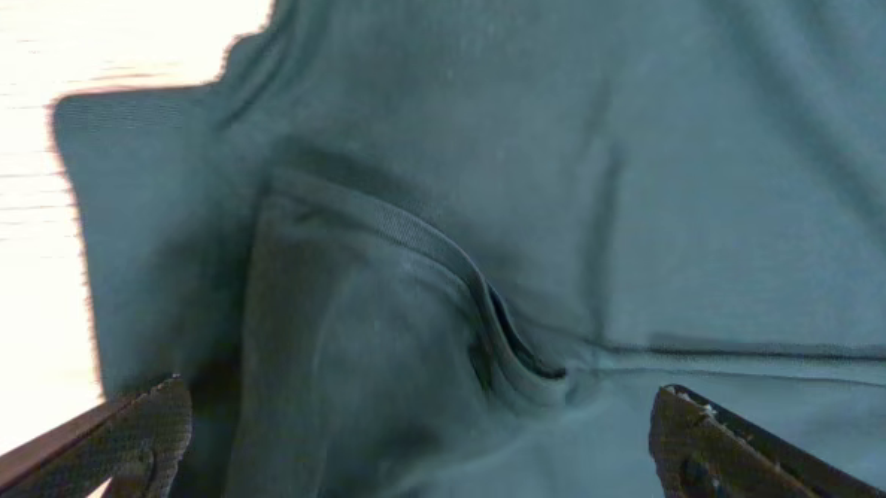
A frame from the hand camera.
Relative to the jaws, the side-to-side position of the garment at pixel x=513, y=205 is 4.2 centimetres right.
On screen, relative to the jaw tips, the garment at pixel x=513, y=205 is higher.
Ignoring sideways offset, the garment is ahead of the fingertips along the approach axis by 13.4 centimetres.
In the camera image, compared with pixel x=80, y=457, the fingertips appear higher.
